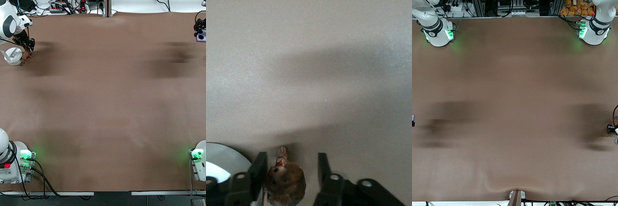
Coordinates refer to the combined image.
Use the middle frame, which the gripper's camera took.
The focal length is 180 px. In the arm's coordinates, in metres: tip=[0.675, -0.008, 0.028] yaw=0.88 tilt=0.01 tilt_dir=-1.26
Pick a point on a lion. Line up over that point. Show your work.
Lion: at (286, 185)
Going straight down, the gripper lands at: (292, 169)
Offset right in the image ≈ -0.002 m
Offset up in the image ≈ 0.001 m
Image right, in the arm's axes = (cos(yaw), sin(yaw)) = (cos(0.88), sin(0.88)) = (0.637, 0.771)
Image up, in the arm's axes = (-sin(yaw), cos(yaw)) = (-0.771, 0.637)
Move = offset right × image right + offset up × image up = -0.002 × (0.637, 0.771) + 0.001 × (-0.771, 0.637) = (-0.002, -0.001) m
New position = tip + move = (0.675, -0.008) + (-0.002, -0.001) = (0.673, -0.009) m
Length of the move = √((-0.002)² + (-0.001)²) = 0.002 m
Lined up to begin with (within 0.02 m)? 0.002 < 0.02, so yes
